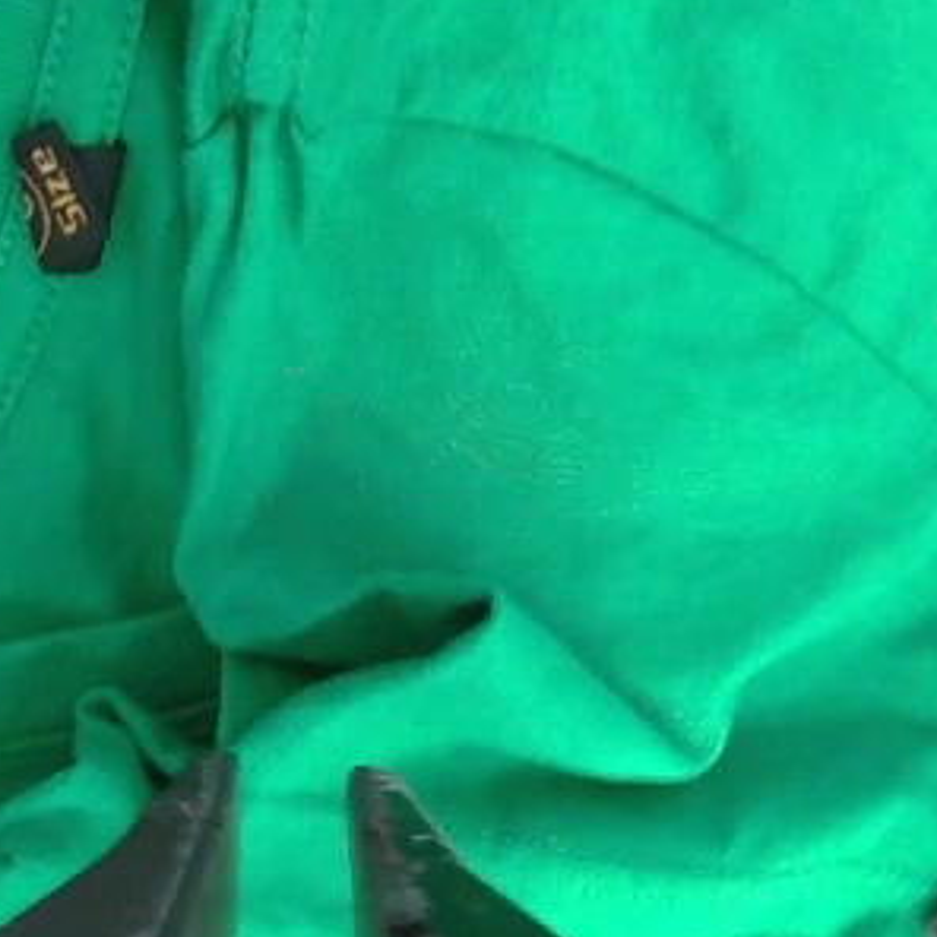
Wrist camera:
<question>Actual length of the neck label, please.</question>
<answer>close to 0.016 m</answer>
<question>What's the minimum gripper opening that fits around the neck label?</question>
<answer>0.011 m</answer>
